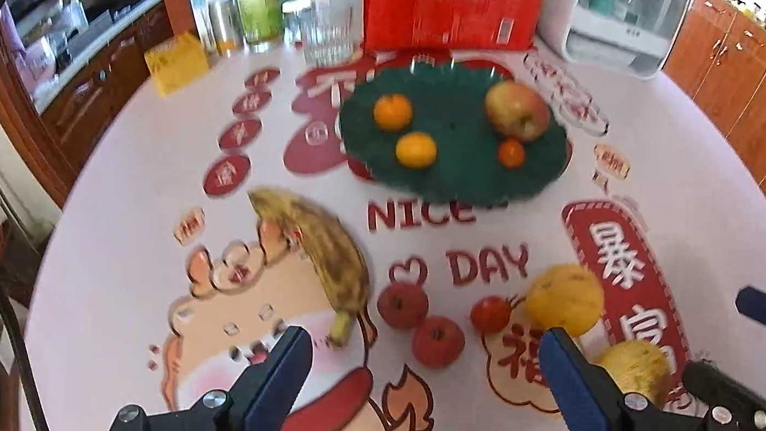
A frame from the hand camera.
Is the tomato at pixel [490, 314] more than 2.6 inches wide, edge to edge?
No.
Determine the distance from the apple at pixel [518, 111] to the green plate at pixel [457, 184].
Around 3.8 inches.
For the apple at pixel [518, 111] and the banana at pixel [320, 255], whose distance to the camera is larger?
The apple.
